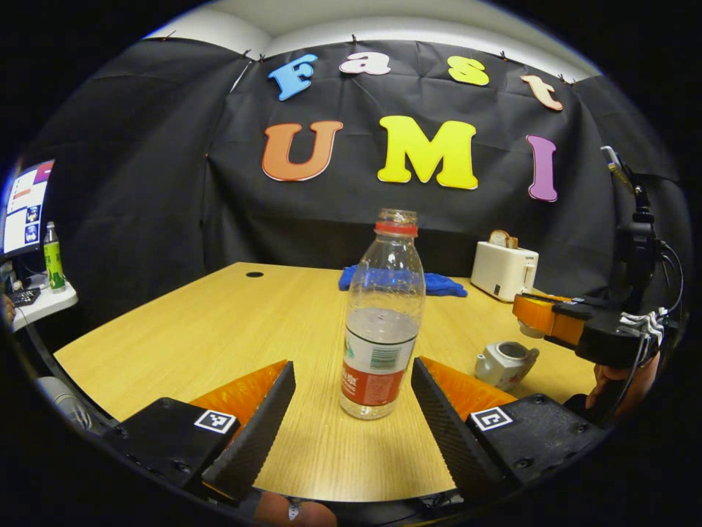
**Report the depth difference of the spot at (517, 388) with respect to the spot at (407, 289). Use a full sentence.**
The spot at (517, 388) sits deeper in the scene than the spot at (407, 289), by 56 millimetres.

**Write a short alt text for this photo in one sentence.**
A gripper's two jaws are positioned on either side of a clear bottle on a wooden table, with colourful letters on a black backdrop behind it.

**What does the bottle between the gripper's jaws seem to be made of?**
It seems to be made of clear plastic.

**Can you measure the white teapot seen at (506, 362) to the spot at (407, 289)? Use a full sentence.**
The distance of the white teapot seen at (506, 362) from the spot at (407, 289) is about 171 millimetres.

**Estimate the camera's range to the spot at (199, 244). Use a full sentence.**
The distance between the camera and the spot at (199, 244) comes out to 740 millimetres.

**Compared to the white teapot seen at (506, 362), how much farther from the lens is the wooden table seen at (197, 329)? Use a full sentence.**
Relative to the white teapot seen at (506, 362), the wooden table seen at (197, 329) is further back by 110 millimetres.

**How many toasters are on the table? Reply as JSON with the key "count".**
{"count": 1}

